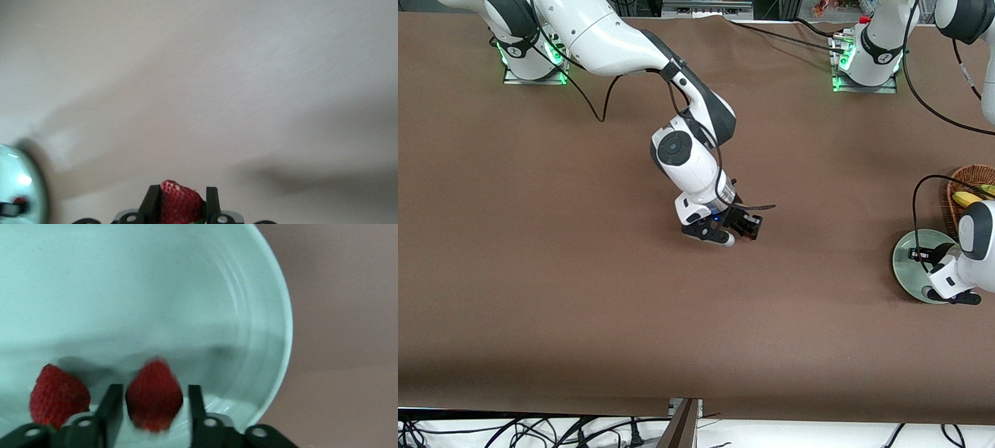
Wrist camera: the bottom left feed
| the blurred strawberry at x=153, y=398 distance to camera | 13.8 cm. |
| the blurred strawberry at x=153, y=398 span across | 2.9 cm. |
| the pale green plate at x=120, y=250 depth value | 12.9 cm. |
